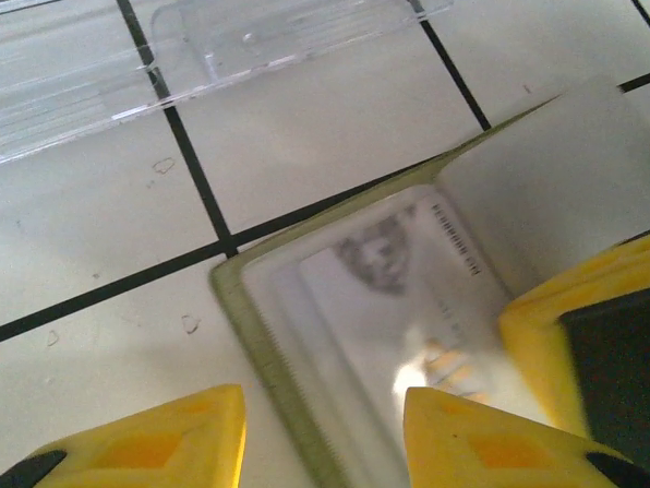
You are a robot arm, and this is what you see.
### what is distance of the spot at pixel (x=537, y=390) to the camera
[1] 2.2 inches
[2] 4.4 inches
[2] 4.4 inches

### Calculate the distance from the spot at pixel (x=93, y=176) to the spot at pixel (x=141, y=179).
0.5 inches

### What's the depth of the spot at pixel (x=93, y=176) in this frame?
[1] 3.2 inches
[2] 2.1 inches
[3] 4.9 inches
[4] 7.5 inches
[3] 4.9 inches

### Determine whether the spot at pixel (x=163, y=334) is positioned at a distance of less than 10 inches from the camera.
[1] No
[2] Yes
[2] Yes

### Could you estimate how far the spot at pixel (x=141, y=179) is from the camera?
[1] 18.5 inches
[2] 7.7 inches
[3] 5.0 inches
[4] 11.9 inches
[3] 5.0 inches

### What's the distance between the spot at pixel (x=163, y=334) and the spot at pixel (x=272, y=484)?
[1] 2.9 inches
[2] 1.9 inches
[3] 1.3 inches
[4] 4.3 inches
[2] 1.9 inches

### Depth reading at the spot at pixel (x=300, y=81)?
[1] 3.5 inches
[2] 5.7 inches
[2] 5.7 inches

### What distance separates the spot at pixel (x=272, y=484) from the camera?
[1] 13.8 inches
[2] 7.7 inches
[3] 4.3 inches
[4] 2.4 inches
[3] 4.3 inches

